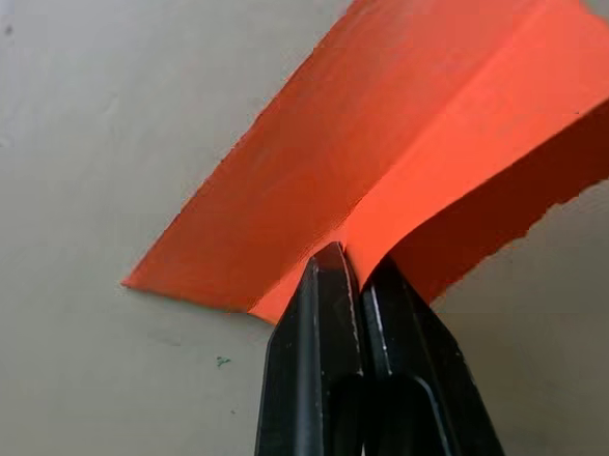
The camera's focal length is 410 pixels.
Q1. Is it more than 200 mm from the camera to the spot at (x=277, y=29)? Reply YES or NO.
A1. NO.

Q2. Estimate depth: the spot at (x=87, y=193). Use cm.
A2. 15.1 cm.

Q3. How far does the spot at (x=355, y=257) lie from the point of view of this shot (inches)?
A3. 3.1 in.

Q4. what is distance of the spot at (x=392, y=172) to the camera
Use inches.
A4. 4.1 in.

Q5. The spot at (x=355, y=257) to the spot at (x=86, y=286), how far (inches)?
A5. 4.2 in.

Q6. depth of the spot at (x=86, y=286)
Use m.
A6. 0.142 m.

